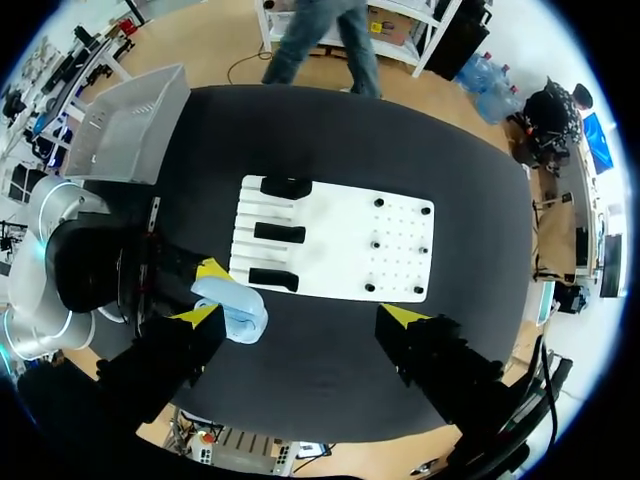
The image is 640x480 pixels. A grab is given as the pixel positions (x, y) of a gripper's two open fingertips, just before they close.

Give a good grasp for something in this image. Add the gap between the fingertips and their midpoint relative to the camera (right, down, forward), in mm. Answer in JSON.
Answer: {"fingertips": [[273, 292], [276, 261]], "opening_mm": 42, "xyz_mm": [-43, 58, 275]}

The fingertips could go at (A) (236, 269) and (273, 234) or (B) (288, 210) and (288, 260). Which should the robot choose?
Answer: B

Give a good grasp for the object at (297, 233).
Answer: [[279, 249], [283, 218]]

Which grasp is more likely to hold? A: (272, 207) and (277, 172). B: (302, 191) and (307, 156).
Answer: A

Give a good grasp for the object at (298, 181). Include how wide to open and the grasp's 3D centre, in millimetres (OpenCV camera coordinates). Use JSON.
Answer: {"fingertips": [[283, 207], [289, 174]], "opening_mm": 48, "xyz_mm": [-28, -58, 284]}

